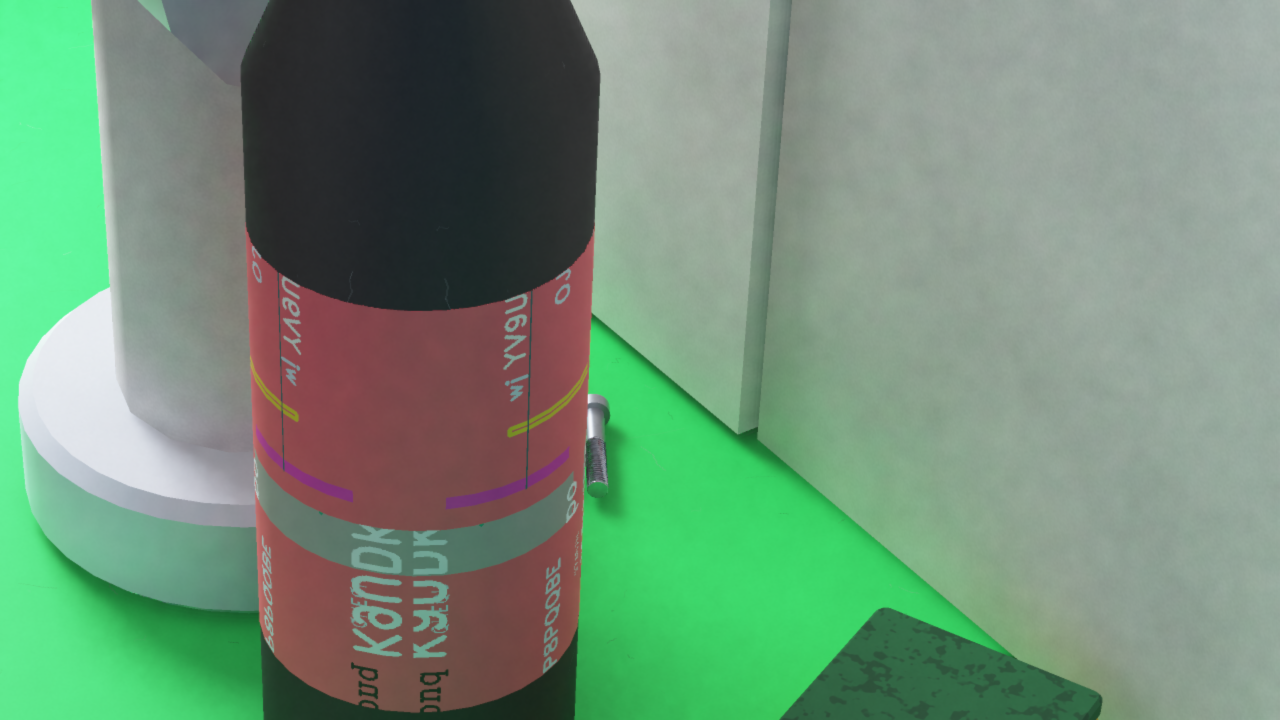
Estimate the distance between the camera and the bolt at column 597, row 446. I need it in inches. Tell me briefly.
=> Roughly 33.1in from the viewpoint.
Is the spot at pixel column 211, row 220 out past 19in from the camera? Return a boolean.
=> true
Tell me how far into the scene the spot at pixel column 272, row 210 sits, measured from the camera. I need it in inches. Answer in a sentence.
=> The depth is 25.1in.
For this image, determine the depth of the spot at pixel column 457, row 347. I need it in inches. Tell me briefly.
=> Roughly 25.3in from the viewpoint.
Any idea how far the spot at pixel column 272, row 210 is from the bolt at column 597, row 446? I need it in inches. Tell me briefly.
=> ~8.7in
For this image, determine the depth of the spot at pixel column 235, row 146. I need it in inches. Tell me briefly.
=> Roughly 28.9in.
